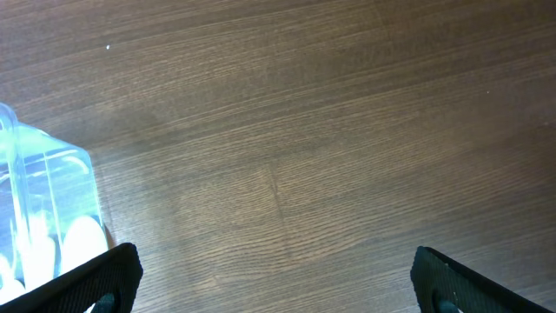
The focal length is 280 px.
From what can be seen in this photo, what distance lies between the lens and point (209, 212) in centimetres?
27.4

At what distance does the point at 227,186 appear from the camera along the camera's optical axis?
0.28 m

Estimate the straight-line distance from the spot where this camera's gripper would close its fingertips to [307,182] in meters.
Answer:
0.19

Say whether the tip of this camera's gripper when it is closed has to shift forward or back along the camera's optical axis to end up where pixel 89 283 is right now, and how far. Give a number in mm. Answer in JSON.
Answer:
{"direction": "back", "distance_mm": 25}

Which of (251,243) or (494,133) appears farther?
(494,133)

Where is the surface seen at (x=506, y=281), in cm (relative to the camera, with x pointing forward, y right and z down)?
(26.1, 21.7, 11.8)

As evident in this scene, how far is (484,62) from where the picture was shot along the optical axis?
304 millimetres

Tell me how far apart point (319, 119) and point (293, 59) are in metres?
0.07

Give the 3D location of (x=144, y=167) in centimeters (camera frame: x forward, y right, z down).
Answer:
(28.2, -13.1, 1.2)

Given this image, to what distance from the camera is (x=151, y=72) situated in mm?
302

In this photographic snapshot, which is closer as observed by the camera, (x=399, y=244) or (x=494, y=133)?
(x=399, y=244)

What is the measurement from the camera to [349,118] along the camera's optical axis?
0.958 ft

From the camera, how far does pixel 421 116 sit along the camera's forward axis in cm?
29.2

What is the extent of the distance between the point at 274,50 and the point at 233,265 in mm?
225

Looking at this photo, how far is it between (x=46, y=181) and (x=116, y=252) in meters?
0.26

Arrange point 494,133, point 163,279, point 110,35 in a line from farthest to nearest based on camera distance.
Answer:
point 110,35 → point 494,133 → point 163,279

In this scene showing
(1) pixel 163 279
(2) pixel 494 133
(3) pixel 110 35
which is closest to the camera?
(1) pixel 163 279

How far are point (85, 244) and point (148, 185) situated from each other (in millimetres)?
78

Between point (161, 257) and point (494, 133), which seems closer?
point (161, 257)

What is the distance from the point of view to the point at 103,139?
0.29 meters

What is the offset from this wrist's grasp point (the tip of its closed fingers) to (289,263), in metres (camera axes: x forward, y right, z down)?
(0.170, 0.014, 0.067)

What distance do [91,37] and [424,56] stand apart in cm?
36.8

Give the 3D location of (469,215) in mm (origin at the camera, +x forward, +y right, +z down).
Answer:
(273, 190, 58)

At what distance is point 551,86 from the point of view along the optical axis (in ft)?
0.98

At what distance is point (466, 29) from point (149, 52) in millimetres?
352

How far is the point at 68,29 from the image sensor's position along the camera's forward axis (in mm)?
312

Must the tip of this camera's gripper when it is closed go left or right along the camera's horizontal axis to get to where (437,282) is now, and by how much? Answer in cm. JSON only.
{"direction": "right", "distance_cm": 4.7}
